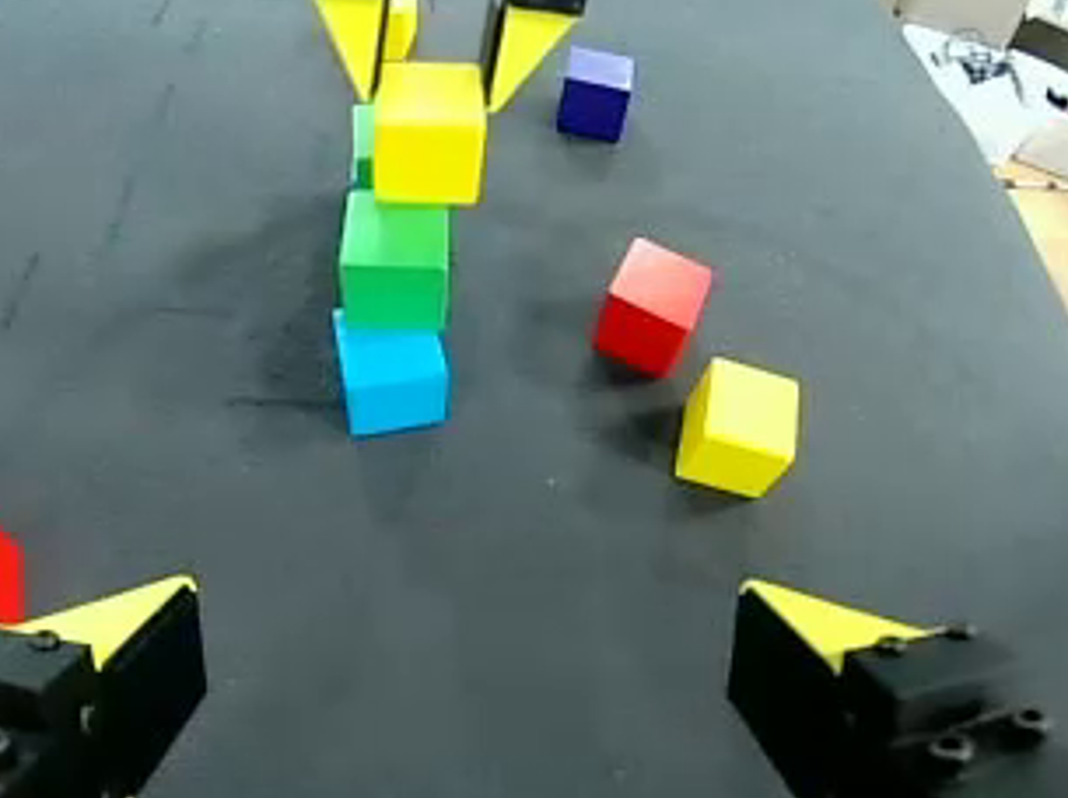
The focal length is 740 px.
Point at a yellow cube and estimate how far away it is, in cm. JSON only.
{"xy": [747, 411], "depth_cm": 21.4}
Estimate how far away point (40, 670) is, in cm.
6.4
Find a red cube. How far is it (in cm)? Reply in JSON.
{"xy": [653, 306], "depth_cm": 23.6}
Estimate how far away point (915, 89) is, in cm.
39.9
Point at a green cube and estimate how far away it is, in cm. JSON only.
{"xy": [397, 257], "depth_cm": 20.2}
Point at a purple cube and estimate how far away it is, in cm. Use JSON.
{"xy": [597, 78], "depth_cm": 31.0}
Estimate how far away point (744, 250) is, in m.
0.296
